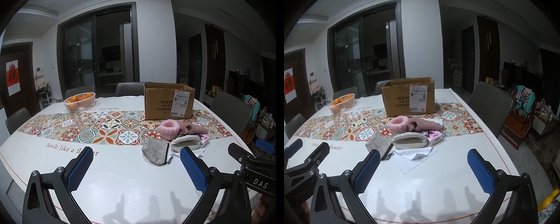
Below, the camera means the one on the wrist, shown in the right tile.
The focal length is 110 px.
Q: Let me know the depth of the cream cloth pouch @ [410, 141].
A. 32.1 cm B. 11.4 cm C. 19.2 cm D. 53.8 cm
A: A. 32.1 cm
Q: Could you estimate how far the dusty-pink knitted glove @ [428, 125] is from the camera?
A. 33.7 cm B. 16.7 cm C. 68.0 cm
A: A. 33.7 cm
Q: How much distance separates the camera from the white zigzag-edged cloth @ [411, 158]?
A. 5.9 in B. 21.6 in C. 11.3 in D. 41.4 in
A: C. 11.3 in
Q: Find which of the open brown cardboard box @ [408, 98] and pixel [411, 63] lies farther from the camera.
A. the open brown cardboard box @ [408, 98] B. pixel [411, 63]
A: B. pixel [411, 63]
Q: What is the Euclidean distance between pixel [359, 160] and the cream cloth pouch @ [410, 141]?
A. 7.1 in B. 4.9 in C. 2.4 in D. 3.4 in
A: A. 7.1 in
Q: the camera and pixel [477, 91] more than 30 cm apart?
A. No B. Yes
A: B. Yes
